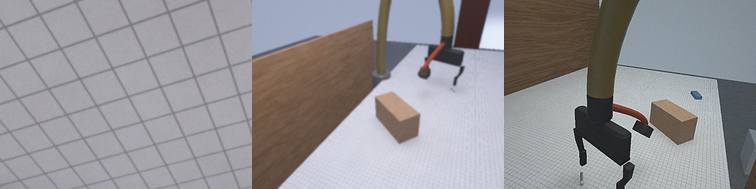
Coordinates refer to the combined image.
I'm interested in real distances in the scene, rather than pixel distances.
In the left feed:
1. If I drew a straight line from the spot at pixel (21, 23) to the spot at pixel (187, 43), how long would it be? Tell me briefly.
Somewhere around 4.2 cm.
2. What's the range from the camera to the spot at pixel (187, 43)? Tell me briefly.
Estimated at 10.2 cm.
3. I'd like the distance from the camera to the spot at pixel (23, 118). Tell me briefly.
Looks like 12.4 cm.
